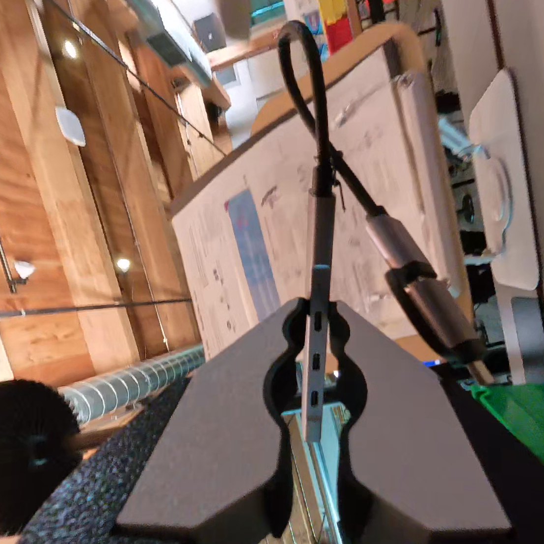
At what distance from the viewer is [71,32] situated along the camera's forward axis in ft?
15.982

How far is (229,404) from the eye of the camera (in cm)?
8.6

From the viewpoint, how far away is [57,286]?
11.698 feet

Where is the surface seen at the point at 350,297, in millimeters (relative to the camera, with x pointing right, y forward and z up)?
(96, 458, -35)

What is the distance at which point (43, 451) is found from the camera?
1.058 meters

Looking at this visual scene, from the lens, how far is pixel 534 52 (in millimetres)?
353

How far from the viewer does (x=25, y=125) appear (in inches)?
149.36

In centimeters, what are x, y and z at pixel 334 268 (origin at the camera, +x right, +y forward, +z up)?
(7.8, 47.4, -0.2)

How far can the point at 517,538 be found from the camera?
0.170 feet

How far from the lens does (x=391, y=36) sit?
0.422 metres

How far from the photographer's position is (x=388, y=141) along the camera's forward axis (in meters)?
0.418
